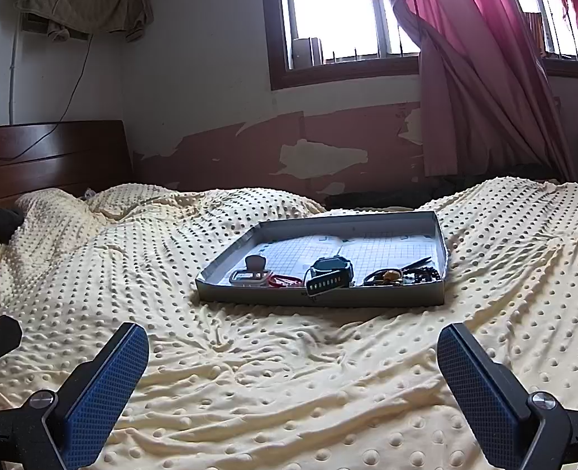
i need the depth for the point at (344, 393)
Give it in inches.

9.5 inches

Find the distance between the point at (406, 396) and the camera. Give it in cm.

22.2 centimeters

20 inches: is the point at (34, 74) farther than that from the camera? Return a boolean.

true

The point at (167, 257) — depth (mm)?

574 millimeters

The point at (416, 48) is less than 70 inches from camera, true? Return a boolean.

true

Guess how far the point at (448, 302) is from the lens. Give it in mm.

369 millimeters

